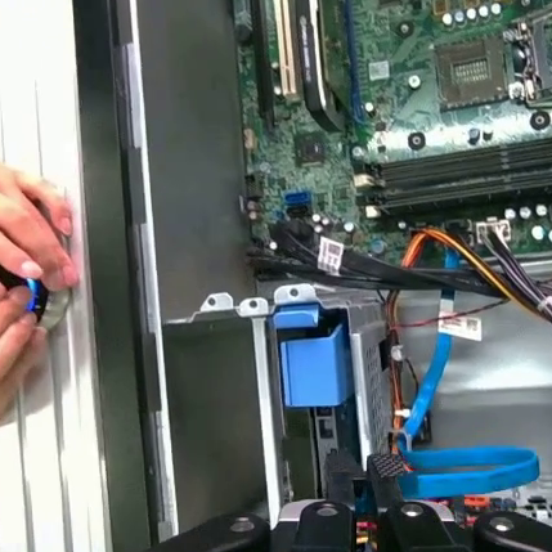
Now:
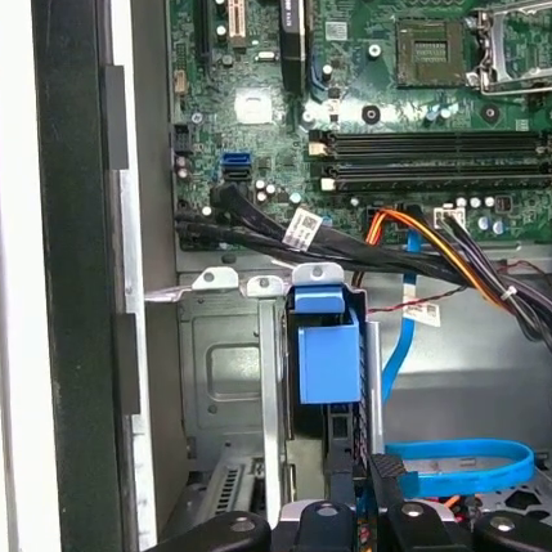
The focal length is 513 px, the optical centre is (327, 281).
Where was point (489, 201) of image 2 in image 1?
[541, 209]
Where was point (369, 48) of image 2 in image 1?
[410, 79]
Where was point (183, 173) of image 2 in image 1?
[253, 215]
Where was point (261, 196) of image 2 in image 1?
[318, 228]
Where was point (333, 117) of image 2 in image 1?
[381, 149]
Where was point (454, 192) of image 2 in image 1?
[505, 204]
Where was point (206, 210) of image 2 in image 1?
[273, 245]
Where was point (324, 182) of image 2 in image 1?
[369, 209]
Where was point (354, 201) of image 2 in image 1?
[401, 224]
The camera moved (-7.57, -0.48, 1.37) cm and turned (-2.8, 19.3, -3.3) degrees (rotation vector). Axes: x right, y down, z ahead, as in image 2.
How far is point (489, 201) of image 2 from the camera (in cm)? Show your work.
Same point in image 1: (541, 209)
Lens distortion: small
With the camera's turn undone = (541, 209) rotated by (2.8, -19.3, 3.3) degrees = (362, 196)
Parallax in x = 362 - 489 = -127 px
Pixels from centre = 362 - 327 = 35 px
Depth = (focal length * move right - pixels from centre * move ahead) / parallax = (513 * (-7.57) - 35 * 1.37) / (-127) = (-3883.41 - 47.95) / (-127) = -3931.36 / (-127) = 31.0 cm
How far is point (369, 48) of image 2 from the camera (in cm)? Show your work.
Same point in image 1: (410, 79)
Lens distortion: small
With the camera's turn undone = (410, 79) rotated by (2.8, -19.3, 3.3) degrees = (248, 50)
Parallax in x = 248 - 369 = -121 px
Pixels from centre = 248 - 327 = -79 px
Depth = (focal length * move right - pixels from centre * move ahead) / parallax = (513 * (-7.57) - (-79) * 1.37) / (-121) = (-3883.41 - (-108.23)) / (-121) = -3775.18 / (-121) = 31.2 cm
